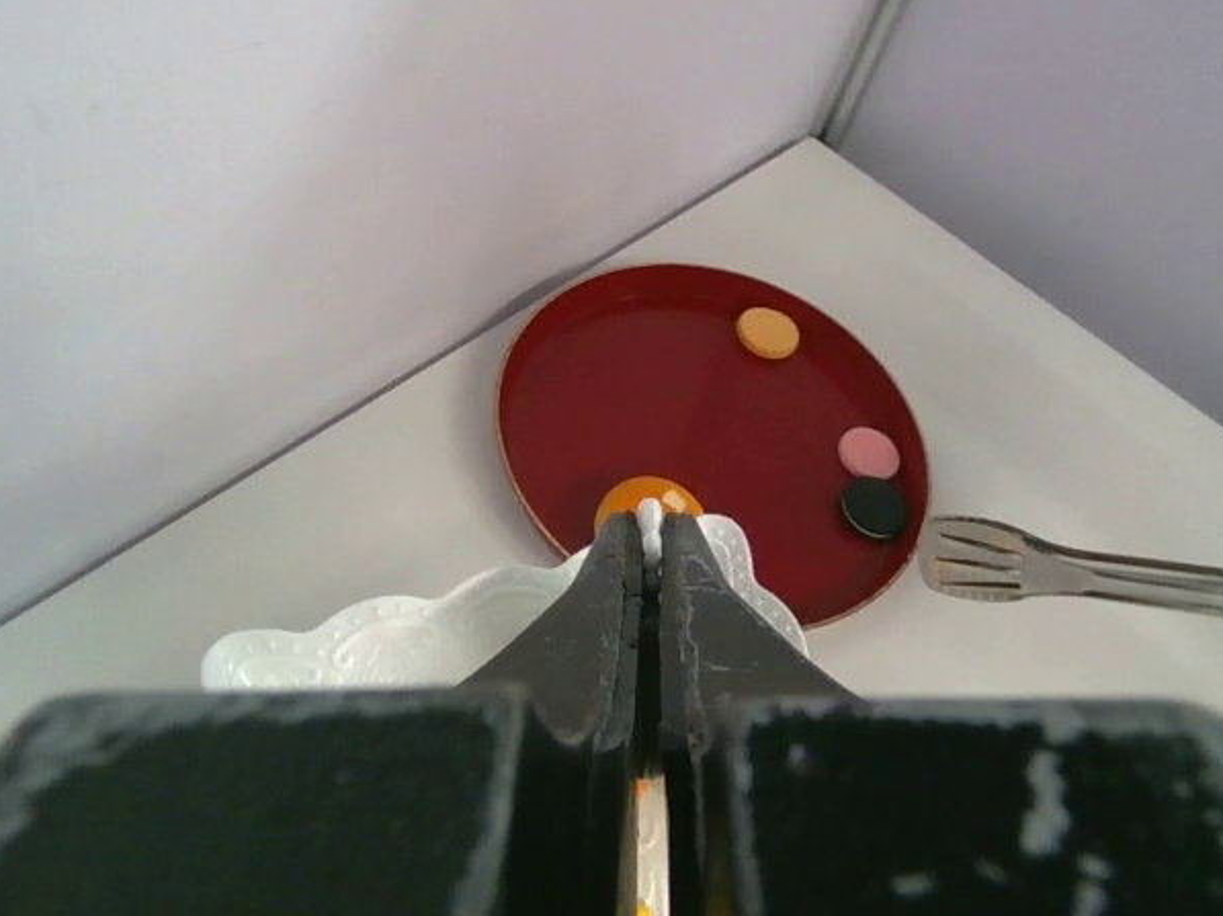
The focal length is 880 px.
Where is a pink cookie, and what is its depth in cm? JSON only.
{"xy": [867, 449], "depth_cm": 63.2}
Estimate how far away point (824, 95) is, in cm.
85.0
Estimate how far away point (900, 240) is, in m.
0.809
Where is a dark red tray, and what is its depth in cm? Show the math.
Position in the image: (638, 394)
Edge pixels: (503, 369), (927, 495)
Size in the image = √((927 - 503)² + (495 - 369)²) = 442 px
Real size ≈ 30.4 cm
Depth = focal length · real size / size in the image = 880 · 30.4 / 442 = 60.5 cm
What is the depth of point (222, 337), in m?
0.426
